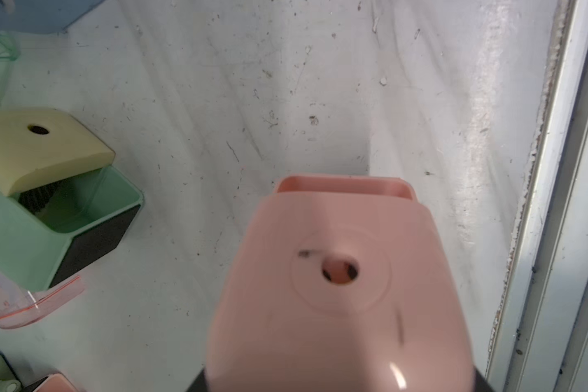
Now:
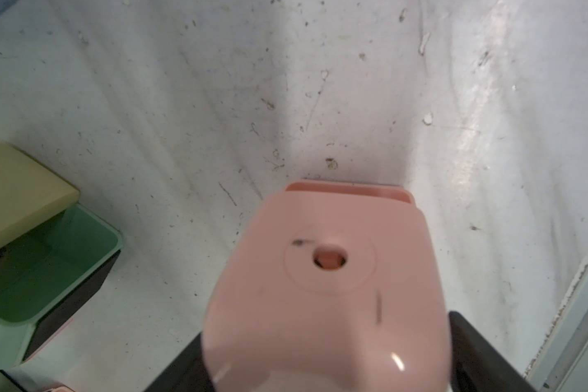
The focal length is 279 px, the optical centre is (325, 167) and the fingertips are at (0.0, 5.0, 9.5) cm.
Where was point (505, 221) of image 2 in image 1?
[451, 165]
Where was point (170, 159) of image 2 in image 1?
[190, 122]
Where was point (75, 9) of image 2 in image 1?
[137, 10]
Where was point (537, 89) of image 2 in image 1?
[458, 55]
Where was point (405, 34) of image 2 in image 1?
[362, 19]
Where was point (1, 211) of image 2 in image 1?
[59, 152]
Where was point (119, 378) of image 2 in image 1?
[116, 359]
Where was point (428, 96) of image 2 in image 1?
[381, 63]
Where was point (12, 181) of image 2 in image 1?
[69, 136]
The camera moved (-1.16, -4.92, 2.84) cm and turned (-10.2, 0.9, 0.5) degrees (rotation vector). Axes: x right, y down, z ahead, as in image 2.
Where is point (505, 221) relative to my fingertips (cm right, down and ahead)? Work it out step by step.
In image 1: (451, 165)
Lens distortion: small
Corrected for the turn = (451, 165) rotated by (10.2, -0.9, -0.5) degrees = (448, 114)
Parallax in y = 114 - 221 = -107 px
Pixels from centre = 114 - 167 = -53 px
Depth = (focal length * move down - pixels from centre * move ahead) / parallax = (279 * (-4.92) - (-53) * 2.84) / (-107) = (-1372.68 - (-150.52)) / (-107) = -1222.16 / (-107) = 11.4 cm
Right of the camera = (x - centre x) * depth / focal length = (505 - 325) * 11.4 / 279 = 7.4 cm
Down from the camera = (y - centre y) * depth / focal length = (221 - 167) * 11.4 / 279 = 2.2 cm
From the fingertips = (right, down, depth) - fingertips = (7.4, 2.2, 11.4) - (0.0, 5.0, 9.5) = (7.4, -2.8, 1.9) cm
Would the fingertips close on that exact spot? no
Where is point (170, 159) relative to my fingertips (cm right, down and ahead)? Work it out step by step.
In image 1: (190, 122)
Lens distortion: small
Corrected for the turn = (190, 122) rotated by (10.2, -0.9, -0.5) degrees = (177, 70)
Parallax in y = 70 - 159 = -89 px
Pixels from centre = 70 - 167 = -97 px
Depth = (focal length * move down - pixels from centre * move ahead) / parallax = (279 * (-4.92) - (-97) * 2.84) / (-89) = (-1372.68 - (-275.48)) / (-89) = -1097.2 / (-89) = 12.3 cm
Right of the camera = (x - centre x) * depth / focal length = (170 - 325) * 12.3 / 279 = -6.8 cm
Down from the camera = (y - centre y) * depth / focal length = (159 - 167) * 12.3 / 279 = -0.4 cm
From the fingertips = (right, down, depth) - fingertips = (-6.8, -0.4, 12.3) - (0.0, 5.0, 9.5) = (-6.8, -5.4, 2.8) cm
Would the fingertips close on that exact spot? no
